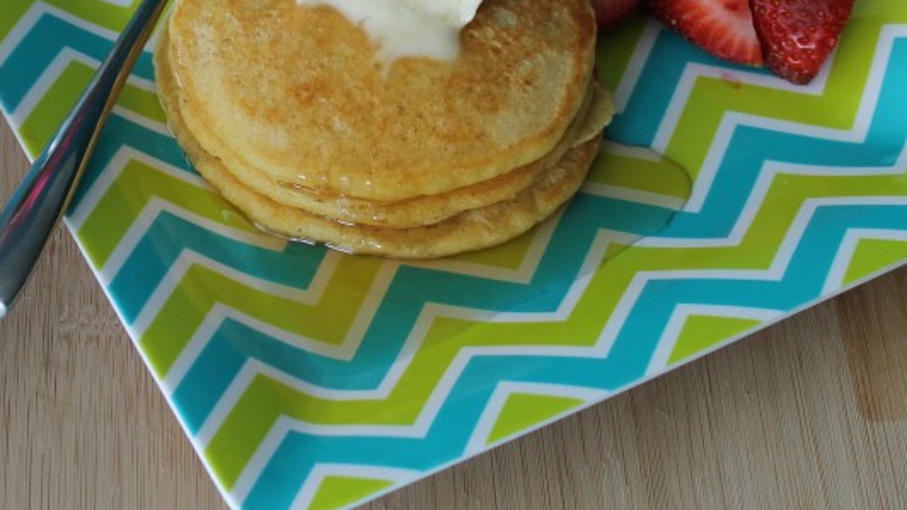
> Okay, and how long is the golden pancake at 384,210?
4.0 inches
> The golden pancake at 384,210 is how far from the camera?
24.4 inches
